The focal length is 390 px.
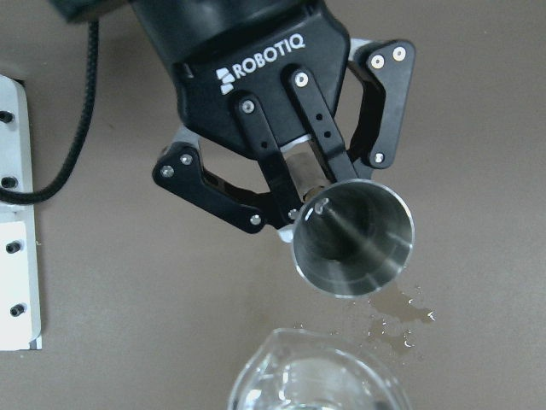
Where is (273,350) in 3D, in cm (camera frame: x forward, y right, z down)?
(38.0, -0.1, 14.1)

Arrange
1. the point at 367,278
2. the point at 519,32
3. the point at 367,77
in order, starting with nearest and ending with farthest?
the point at 367,278 → the point at 367,77 → the point at 519,32

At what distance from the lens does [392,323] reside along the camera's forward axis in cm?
37.4

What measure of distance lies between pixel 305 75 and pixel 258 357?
0.30 m

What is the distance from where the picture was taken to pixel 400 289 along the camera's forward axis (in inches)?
14.64

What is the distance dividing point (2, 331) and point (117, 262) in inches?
4.93

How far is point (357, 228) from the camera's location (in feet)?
0.58

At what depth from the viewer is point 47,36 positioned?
370mm

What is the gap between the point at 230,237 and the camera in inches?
14.78

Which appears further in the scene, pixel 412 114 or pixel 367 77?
pixel 412 114

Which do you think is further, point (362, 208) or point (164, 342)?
point (164, 342)

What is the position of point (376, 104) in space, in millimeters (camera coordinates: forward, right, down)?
(186, 48, -47)

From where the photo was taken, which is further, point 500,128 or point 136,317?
point 136,317

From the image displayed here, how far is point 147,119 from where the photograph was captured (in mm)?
372

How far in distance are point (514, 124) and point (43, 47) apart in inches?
17.48

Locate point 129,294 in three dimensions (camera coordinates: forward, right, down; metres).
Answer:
(0.383, -0.141, 0.088)

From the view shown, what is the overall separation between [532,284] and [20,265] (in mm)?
480

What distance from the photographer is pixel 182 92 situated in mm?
167

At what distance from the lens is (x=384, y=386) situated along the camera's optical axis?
1.239ft

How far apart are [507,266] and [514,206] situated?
0.06 meters

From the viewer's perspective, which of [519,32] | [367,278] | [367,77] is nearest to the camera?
[367,278]

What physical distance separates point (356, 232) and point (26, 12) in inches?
15.11

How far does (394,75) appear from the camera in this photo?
0.18 metres
